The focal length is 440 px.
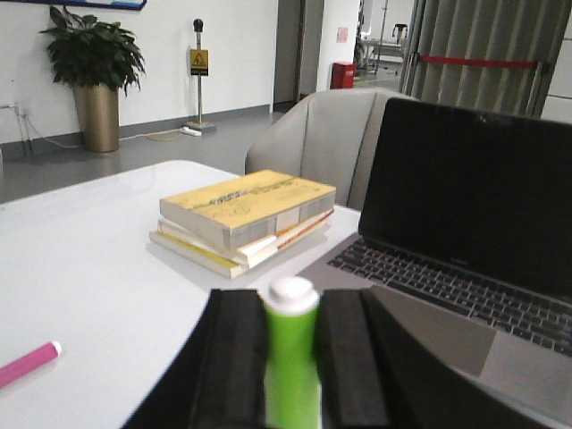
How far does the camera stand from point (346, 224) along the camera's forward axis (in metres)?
0.694

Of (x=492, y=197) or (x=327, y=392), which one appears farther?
(x=492, y=197)

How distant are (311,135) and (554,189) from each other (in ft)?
2.015

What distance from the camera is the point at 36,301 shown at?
0.468 meters

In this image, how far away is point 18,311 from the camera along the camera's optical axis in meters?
0.450

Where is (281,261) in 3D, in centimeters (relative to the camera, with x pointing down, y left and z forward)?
(7.5, 0.3, 57.4)

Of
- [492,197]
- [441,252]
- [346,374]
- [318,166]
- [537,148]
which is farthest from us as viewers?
[318,166]

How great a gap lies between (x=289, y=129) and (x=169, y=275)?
1.961 feet

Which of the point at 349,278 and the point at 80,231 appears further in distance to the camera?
the point at 80,231

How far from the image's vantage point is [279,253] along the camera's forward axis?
594mm

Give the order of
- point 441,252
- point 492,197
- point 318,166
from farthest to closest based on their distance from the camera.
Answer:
1. point 318,166
2. point 441,252
3. point 492,197

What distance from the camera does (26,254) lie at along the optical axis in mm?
555

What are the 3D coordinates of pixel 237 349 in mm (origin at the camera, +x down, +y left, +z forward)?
(29, 9, 88)

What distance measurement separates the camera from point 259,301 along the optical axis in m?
0.106

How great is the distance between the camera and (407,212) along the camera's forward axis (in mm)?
607

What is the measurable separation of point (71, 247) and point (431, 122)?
0.493 metres

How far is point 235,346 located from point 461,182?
20.92 inches

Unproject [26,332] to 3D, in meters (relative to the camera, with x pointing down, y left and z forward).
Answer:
(0.122, 0.244, 0.423)

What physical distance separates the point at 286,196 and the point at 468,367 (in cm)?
30.7

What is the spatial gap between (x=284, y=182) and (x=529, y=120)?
12.97 inches

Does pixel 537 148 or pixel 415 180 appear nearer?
pixel 537 148

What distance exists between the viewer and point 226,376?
80mm

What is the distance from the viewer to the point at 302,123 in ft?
3.442
